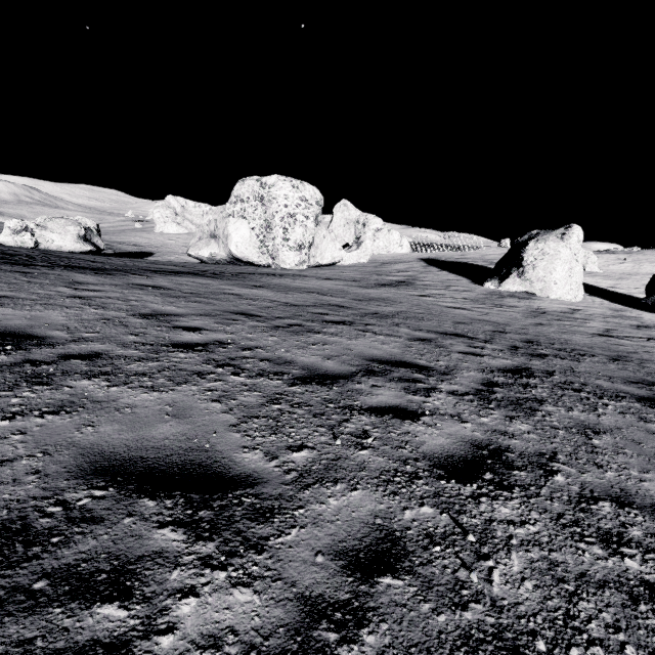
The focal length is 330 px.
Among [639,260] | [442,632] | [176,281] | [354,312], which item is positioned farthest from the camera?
[639,260]

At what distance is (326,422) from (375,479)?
0.90 m

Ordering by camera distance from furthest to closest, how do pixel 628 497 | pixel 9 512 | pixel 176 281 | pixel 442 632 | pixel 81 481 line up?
pixel 176 281, pixel 628 497, pixel 81 481, pixel 9 512, pixel 442 632

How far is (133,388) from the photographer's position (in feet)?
11.4

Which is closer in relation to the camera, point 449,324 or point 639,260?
point 449,324

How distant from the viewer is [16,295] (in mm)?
6645

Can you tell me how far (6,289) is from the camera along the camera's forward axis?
7066 millimetres

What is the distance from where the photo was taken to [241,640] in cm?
139

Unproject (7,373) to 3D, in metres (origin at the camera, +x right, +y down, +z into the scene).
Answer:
(-3.33, 0.47, 3.41)

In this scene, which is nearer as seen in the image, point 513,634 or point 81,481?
point 513,634

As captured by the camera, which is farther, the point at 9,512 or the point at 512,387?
the point at 512,387

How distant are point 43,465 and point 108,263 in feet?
53.5

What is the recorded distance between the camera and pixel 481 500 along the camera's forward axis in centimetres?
248

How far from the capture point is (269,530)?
1953mm

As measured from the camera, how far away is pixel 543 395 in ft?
16.8

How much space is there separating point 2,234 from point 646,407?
31.6 metres

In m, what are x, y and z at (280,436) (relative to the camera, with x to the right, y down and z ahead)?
(-0.42, 0.99, 2.96)

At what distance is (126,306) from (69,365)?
11.7 ft

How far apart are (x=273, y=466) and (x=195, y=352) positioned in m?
2.80

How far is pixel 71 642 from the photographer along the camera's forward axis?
1.31 meters

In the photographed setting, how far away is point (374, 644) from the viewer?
1.44 meters

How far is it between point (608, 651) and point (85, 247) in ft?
102

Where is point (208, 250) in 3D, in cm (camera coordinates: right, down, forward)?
(-1044, -677, 2869)
